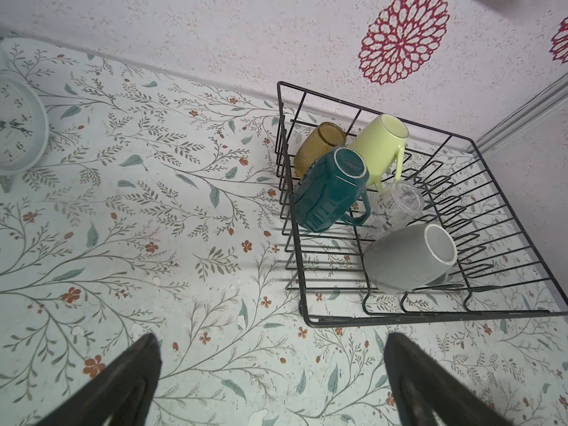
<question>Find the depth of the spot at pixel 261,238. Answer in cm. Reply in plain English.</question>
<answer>It's roughly 35.9 cm from the lens.</answer>
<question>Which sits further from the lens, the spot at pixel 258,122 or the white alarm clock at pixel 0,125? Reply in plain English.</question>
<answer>My answer is the spot at pixel 258,122.</answer>
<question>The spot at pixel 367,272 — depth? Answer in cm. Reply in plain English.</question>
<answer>It's 36.4 cm away.</answer>
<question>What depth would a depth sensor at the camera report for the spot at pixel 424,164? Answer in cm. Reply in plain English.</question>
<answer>Roughly 59.1 cm.</answer>
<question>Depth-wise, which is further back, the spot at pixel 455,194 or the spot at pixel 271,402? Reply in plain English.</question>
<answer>The spot at pixel 455,194 is deeper.</answer>
